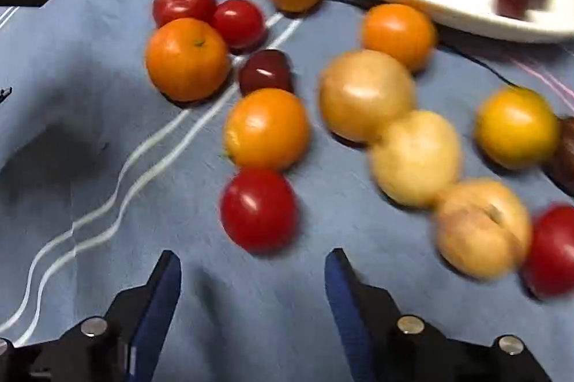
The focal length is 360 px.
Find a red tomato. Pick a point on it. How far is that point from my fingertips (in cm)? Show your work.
Where the fingertips would meet: at (257, 265), depth ≈ 12.9 cm
Red tomato: at (259, 210), depth ≈ 12.9 cm
Ahead = object depth - fingertip depth = 12.9 - 12.9 = 0.0 cm
Right of the fingertips ≈ 0.1 cm
Down from the fingertips ≈ -2.1 cm
Total distance = √(ahead² + right² + down²) = √(0.0² + 0.1² + (-2.1)²) = 2.1 cm
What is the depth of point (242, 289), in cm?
13.7
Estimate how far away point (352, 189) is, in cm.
15.1
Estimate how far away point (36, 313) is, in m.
0.141
